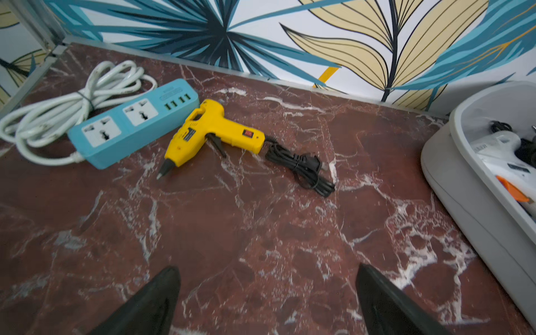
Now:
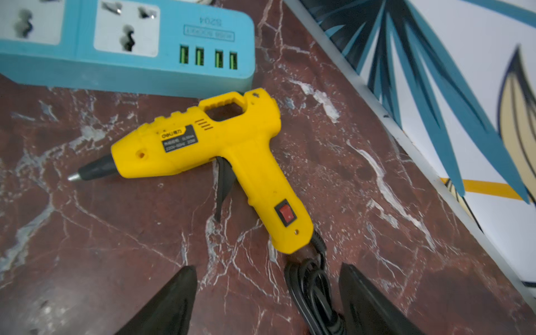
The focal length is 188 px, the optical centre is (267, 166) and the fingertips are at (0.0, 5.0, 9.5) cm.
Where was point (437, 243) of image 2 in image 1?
[325, 109]
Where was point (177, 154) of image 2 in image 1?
[191, 140]
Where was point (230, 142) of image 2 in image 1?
[208, 124]
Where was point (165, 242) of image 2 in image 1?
[210, 183]
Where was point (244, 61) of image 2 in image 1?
[191, 94]
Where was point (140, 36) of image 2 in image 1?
[147, 111]
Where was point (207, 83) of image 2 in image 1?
[183, 112]
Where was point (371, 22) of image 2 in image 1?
[230, 48]
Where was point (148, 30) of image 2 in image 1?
[148, 107]
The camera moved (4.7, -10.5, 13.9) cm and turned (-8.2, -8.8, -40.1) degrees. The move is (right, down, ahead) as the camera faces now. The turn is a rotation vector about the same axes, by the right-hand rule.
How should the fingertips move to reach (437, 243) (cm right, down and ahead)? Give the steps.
In image 1: (325, 109)
Lens distortion: small, but non-square pixels can throw off triangulation
Estimated depth ≈ 18.6 cm
Right of the camera ≈ 16.9 cm
Down from the camera ≈ 7.2 cm
Offset = (right, down, depth) - fingertips = (16.9, 7.2, 18.6) - (0.0, 5.0, 9.5) = (16.9, 2.2, 9.1) cm
Between the fingers? no
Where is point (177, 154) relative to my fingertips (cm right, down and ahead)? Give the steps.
In image 1: (191, 140)
Lens distortion: small
With the camera's turn undone = (191, 140) rotated by (8.2, 8.8, 40.1) degrees = (261, 81)
Shift in x = 261 - 177 = 84 px
Pixels from centre = 261 - 267 = -6 px
Depth = (focal length × move right - pixels from centre × move ahead) / shift = (188 × 4.7 - (-6) × 13.9) / 84 = (883.6 - (-83.4)) / 84 = 967 / 84 = 11.5 cm
Right of the camera = (x - centre x) × depth / focal length = (177 - 267) × 11.5 / 188 = -5.5 cm
Down from the camera = (y - centre y) × depth / focal length = (154 - 166) × 11.5 / 188 = -0.7 cm
Offset = (right, down, depth) - fingertips = (-5.5, -0.7, 11.5) - (0.0, 5.0, 9.5) = (-5.5, -5.7, 2.0) cm
Between the fingers? no
